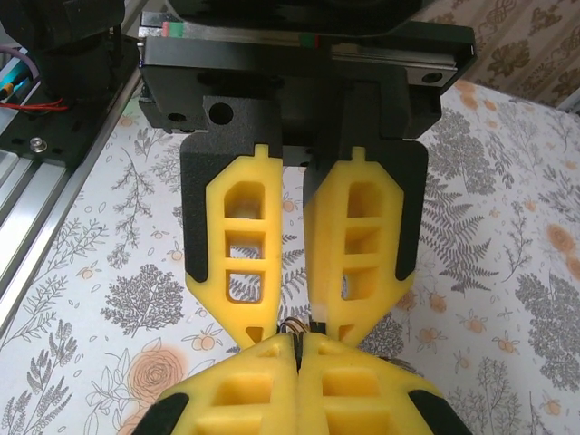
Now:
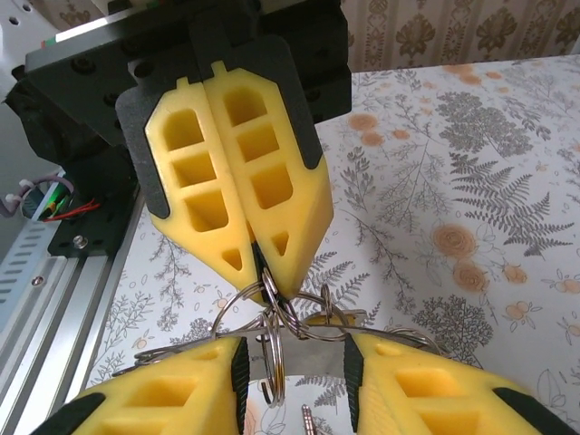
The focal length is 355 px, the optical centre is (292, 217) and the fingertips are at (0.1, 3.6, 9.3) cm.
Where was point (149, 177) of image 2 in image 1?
[196, 235]
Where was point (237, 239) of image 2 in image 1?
[265, 320]
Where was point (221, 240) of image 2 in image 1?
[250, 316]
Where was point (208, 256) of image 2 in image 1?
[232, 325]
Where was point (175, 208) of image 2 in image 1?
[213, 275]
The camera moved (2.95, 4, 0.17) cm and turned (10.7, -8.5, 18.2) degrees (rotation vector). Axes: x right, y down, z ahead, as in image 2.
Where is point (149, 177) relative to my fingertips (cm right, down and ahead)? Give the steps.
Match in image 1: (196, 235)
Lens distortion: small
Corrected for the turn = (196, 235) rotated by (-10.7, 8.5, -18.2) degrees = (269, 322)
Shift in y = 322 − 177 = 145 px
Pixels from centre = 322 − 217 = 105 px
Depth = (focal length × move down − pixels from centre × move ahead) ÷ shift = (355 × 4 − 105 × 0.17) ÷ 145 = (1420 − 17.85) ÷ 145 = 1402.15 ÷ 145 = 9.7 cm
Right of the camera = (x − centre x) × depth ÷ focal length = (149 − 292) × 9.7 ÷ 355 = -3.9 cm
Down from the camera = (y − centre y) × depth ÷ focal length = (177 − 217) × 9.7 ÷ 355 = -1.1 cm
Offset = (right, down, depth) − fingertips = (-3.9, -1.1, 9.7) − (0.1, 3.6, 9.3) = (-4.0, -4.7, 0.4) cm
Between the fingers? no
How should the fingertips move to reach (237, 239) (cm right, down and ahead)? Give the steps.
Match in image 1: (265, 320)
Lens distortion: small
Corrected for the turn = (265, 320) rotated by (-10.7, 8.5, -18.2) degrees = (364, 392)
Shift in y = 392 − 239 = 153 px
Pixels from centre = 392 − 217 = 175 px
Depth = (focal length × move down − pixels from centre × move ahead) ÷ shift = (355 × 4 − 175 × 0.17) ÷ 153 = (1420 − 29.75) ÷ 153 = 1390.25 ÷ 153 = 9.1 cm
Right of the camera = (x − centre x) × depth ÷ focal length = (237 − 292) × 9.1 ÷ 355 = -1.4 cm
Down from the camera = (y − centre y) × depth ÷ focal length = (239 − 217) × 9.1 ÷ 355 = 0.6 cm
Offset = (right, down, depth) − fingertips = (-1.4, 0.6, 9.1) − (0.1, 3.6, 9.3) = (-1.5, -3.0, -0.2) cm
Between the fingers? no
